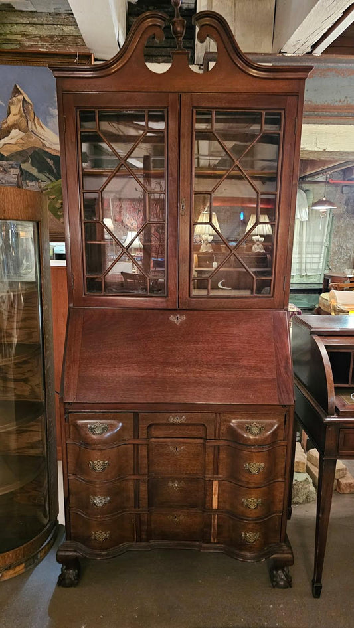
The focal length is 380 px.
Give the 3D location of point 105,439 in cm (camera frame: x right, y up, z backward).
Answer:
(-31, -54, -162)

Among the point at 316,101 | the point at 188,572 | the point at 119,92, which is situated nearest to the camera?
the point at 119,92

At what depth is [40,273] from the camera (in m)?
1.83

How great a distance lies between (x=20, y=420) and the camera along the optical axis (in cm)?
184

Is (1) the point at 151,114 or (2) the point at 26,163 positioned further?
(2) the point at 26,163

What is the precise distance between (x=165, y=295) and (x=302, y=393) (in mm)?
834

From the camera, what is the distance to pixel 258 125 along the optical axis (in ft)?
5.24

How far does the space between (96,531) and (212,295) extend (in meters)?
1.18

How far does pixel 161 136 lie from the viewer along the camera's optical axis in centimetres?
159

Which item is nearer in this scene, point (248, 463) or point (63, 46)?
point (248, 463)

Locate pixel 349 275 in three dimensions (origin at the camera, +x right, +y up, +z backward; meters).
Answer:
(3.48, 0.77, -7.62)

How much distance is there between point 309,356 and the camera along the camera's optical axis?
1.79 metres

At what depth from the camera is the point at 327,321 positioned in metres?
1.91

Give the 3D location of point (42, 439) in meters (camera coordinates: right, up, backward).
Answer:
(-0.70, -0.65, -1.95)

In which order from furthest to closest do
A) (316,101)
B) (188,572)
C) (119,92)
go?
(316,101) → (188,572) → (119,92)

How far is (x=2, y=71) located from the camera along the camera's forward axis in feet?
7.39

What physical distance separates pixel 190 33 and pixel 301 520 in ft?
9.71

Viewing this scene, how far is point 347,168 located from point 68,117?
7.54 m

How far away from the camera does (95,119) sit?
1575 millimetres

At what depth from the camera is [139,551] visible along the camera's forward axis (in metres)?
1.95

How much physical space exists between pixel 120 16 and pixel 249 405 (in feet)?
6.79

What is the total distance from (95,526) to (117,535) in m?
0.11

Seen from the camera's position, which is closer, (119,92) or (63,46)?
(119,92)
